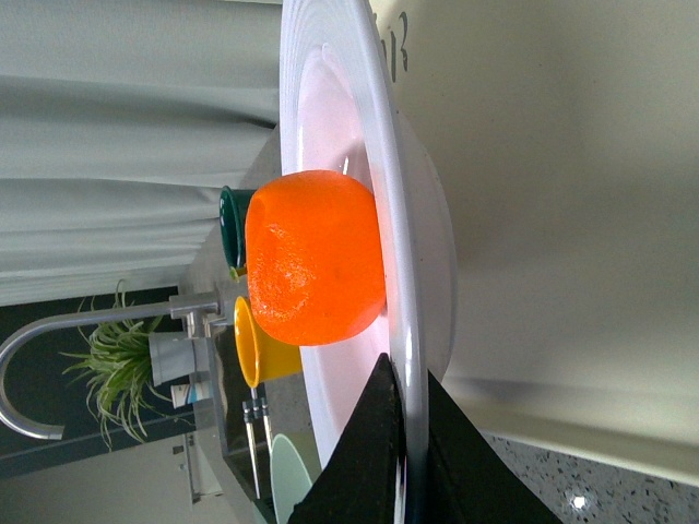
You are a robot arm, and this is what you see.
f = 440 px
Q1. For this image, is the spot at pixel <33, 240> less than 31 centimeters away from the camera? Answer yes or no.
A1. no

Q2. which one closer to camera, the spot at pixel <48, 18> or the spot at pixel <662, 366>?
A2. spot at pixel <662, 366>

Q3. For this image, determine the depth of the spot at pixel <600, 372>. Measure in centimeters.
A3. 14.2

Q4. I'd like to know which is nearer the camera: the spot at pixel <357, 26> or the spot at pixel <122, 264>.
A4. spot at pixel <357, 26>

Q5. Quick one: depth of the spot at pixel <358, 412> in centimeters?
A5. 7.8

